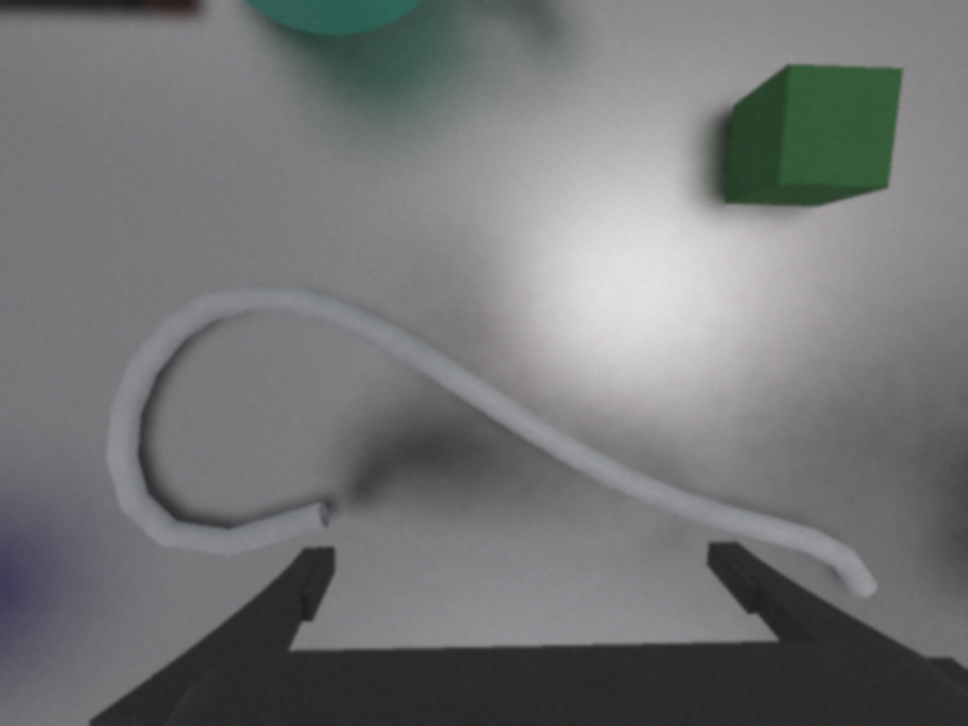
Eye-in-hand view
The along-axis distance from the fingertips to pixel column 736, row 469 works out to 1.7 cm.
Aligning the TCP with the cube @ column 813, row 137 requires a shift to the right.
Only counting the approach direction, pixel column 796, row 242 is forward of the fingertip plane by 1.9 cm.
